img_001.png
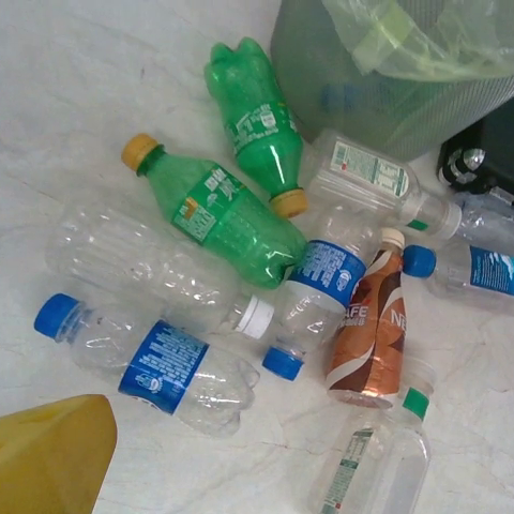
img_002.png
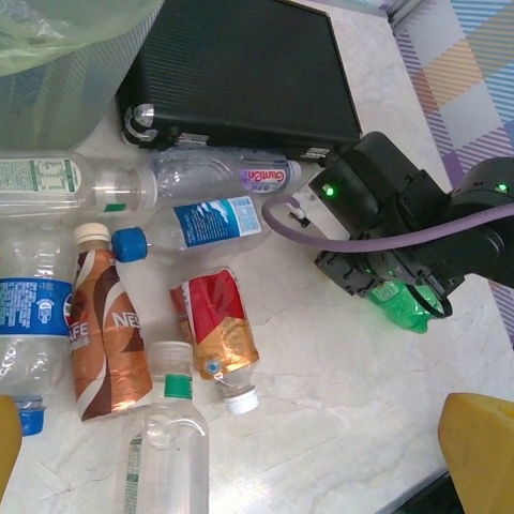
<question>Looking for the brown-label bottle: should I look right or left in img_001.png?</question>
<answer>Right.</answer>
